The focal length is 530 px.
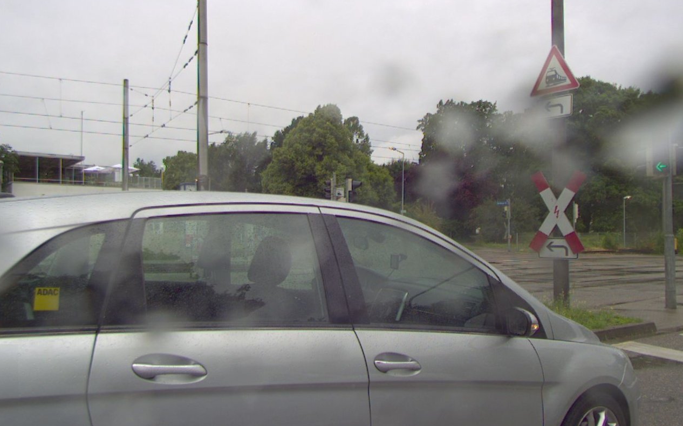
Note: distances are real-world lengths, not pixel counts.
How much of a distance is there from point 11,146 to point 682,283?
153 ft

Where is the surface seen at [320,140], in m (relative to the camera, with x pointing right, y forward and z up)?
(-2.64, 64.82, 8.45)

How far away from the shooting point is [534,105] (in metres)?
8.82

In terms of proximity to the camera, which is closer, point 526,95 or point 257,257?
point 257,257

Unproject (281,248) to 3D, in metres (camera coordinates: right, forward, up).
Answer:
(-0.24, 2.14, -0.14)

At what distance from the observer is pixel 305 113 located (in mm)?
65651

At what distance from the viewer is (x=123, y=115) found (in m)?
28.3

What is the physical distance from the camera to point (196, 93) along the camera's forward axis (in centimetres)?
1665

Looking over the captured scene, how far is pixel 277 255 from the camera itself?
2153 mm

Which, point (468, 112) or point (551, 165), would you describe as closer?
point (551, 165)

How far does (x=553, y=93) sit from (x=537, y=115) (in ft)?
1.32

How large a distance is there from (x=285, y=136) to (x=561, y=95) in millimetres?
58316

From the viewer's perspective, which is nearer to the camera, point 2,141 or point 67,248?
point 67,248

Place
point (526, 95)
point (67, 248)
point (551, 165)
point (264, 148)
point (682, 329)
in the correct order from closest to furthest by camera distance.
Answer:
point (67, 248), point (682, 329), point (526, 95), point (551, 165), point (264, 148)

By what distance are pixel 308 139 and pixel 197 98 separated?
47.8m

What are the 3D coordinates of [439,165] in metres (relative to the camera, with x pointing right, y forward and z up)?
(10.62, 58.51, 4.96)

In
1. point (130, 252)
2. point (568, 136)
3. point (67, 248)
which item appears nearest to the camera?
point (67, 248)

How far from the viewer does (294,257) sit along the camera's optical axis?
215 cm

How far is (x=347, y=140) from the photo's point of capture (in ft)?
219

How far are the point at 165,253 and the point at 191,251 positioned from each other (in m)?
0.09

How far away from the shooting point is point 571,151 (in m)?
55.6

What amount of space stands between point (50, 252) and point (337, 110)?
65.8m

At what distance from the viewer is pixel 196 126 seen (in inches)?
655
